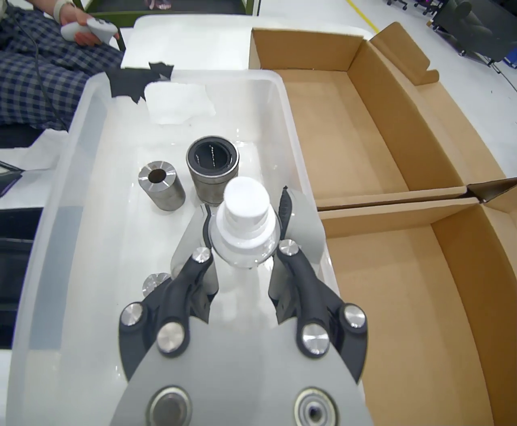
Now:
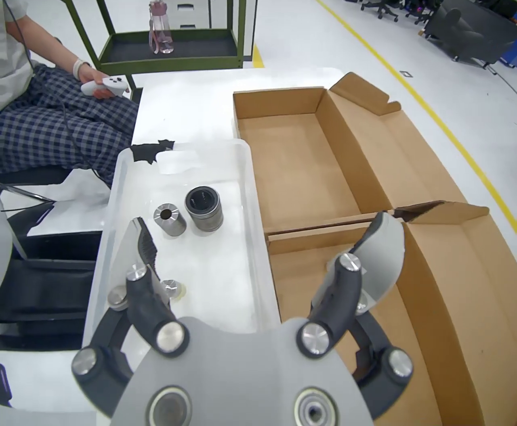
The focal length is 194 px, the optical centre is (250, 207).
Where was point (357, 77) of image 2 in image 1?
[402, 29]
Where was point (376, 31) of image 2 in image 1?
[384, 16]
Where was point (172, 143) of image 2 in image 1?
[170, 68]
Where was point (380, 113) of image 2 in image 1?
[418, 82]
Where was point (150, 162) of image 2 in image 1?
[136, 99]
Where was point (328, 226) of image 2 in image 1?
[390, 203]
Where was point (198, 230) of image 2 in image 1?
[201, 203]
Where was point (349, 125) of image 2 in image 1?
[400, 81]
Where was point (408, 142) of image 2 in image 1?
[450, 117]
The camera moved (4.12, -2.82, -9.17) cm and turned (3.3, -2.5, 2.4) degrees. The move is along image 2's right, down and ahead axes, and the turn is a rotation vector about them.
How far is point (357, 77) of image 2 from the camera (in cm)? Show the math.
Match in image 1: (402, 29)
Lens distortion: too large to triangulate
Estimated depth ≈ 41.0 cm
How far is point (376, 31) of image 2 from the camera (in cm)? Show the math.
Match in image 1: (384, 16)
Lens distortion: too large to triangulate
Estimated depth ≈ 236.0 cm
